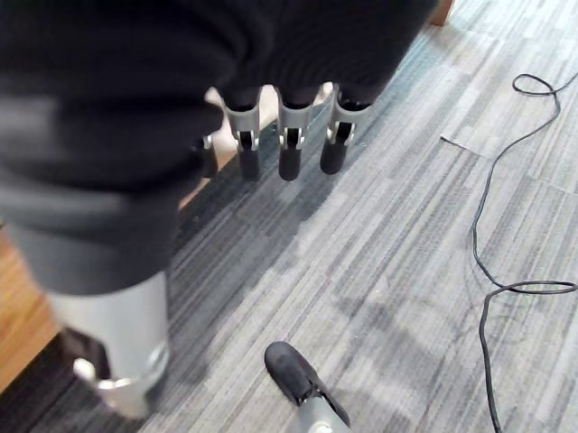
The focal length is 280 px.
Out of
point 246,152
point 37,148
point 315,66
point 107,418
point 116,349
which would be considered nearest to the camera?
point 37,148

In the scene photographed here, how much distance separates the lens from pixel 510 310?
56.9 cm

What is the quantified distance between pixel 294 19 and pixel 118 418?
0.702 meters

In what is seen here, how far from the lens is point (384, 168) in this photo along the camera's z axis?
2.417ft

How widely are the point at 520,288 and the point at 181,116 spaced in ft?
2.440

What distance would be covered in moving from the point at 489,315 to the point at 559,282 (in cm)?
16.8

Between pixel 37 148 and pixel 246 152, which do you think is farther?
pixel 246 152

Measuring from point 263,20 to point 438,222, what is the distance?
0.703m

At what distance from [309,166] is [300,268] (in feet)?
0.938

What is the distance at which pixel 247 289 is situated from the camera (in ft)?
2.074

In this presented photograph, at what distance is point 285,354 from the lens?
0.554m

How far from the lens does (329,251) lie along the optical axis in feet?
2.148

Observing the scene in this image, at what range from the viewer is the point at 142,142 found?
65 millimetres

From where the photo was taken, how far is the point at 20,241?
88mm

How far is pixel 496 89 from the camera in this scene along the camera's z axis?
82.0 cm

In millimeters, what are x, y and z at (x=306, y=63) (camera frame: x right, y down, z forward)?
(6, -45, 76)

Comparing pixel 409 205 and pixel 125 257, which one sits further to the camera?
pixel 409 205

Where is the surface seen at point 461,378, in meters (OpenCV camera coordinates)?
(0.334, 0.272, 0.528)

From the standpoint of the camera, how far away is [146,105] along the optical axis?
2.45 inches

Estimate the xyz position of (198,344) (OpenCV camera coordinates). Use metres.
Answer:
(-0.177, 0.234, 0.594)

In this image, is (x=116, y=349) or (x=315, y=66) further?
(x=116, y=349)

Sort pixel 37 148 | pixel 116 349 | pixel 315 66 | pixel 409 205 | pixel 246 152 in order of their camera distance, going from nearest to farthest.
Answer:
pixel 37 148 < pixel 315 66 < pixel 116 349 < pixel 246 152 < pixel 409 205

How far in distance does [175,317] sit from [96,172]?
0.620 meters
